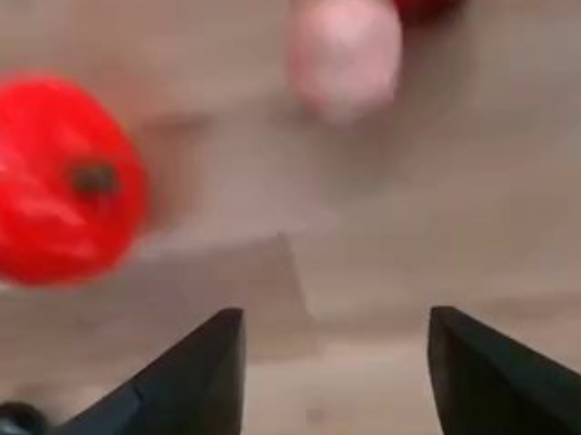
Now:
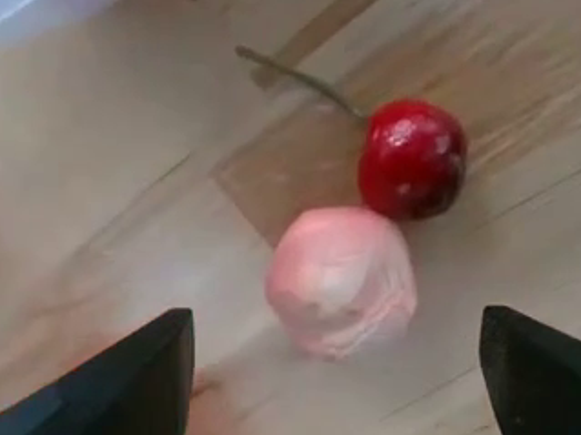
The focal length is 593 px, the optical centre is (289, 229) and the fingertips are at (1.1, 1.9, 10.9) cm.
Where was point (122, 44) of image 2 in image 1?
out of view
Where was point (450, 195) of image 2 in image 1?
[450, 13]
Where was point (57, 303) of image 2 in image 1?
[111, 4]
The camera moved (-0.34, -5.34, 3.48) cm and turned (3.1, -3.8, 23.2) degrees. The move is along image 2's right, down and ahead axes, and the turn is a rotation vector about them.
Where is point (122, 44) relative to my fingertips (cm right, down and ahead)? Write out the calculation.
Same point in image 1: out of view, so can't triangulate
Depth by eye ≈ 12.9 cm
Right of the camera = (x - centre x) × depth / focal length = (122 - 289) × 12.9 / 593 = -3.6 cm
Down from the camera = (y - centre y) × depth / focal length = (44 - 229) × 12.9 / 593 = -4.0 cm
From the fingertips = (right, down, depth) - fingertips = (-3.6, -4.0, 12.9) - (1.1, 1.9, 10.9) = (-4.7, -5.9, 2.0) cm
Between the fingers? no
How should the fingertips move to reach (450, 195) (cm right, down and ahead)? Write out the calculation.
Same point in image 1: (450, 13)
Lens distortion: small
Corrected for the turn = (450, 13) rotated by (-3.1, 3.8, -23.2) degrees = (396, -8)
Disparity in y = -8 - 195 = -203 px
Pixels from centre = -8 - 229 = -237 px
Depth = (focal length × move down - pixels from centre × move ahead) / disparity = (593 × (-5.34) - (-237) × 3.48) / (-203) = (-3166.62 - (-824.76)) / (-203) = -2341.86 / (-203) = 11.5 cm
Right of the camera = (x - centre x) × depth / focal length = (450 - 289) × 11.5 / 593 = 3.1 cm
Down from the camera = (y - centre y) × depth / focal length = (195 - 229) × 11.5 / 593 = -0.7 cm
From the fingertips = (right, down, depth) - fingertips = (3.1, -0.7, 11.5) - (1.1, 1.9, 10.9) = (2.0, -2.6, 0.6) cm
Between the fingers? no
